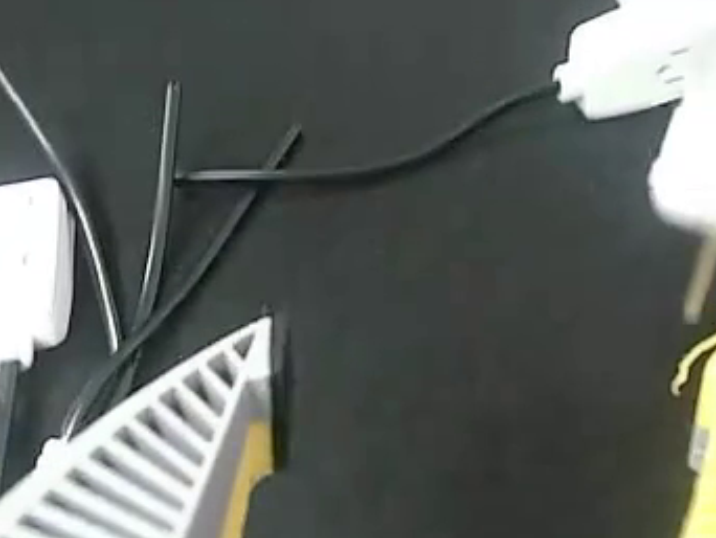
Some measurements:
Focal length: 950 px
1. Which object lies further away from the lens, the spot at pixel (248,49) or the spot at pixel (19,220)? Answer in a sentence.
It would be the spot at pixel (248,49).
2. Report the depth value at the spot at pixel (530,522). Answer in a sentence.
The spot at pixel (530,522) sits about 241 millimetres away.
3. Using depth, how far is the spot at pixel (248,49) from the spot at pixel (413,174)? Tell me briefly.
Looks like 87 millimetres.
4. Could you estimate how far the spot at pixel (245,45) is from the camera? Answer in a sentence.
Its depth is about 349 millimetres.
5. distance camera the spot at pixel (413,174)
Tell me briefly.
Roughly 309 millimetres from the viewpoint.
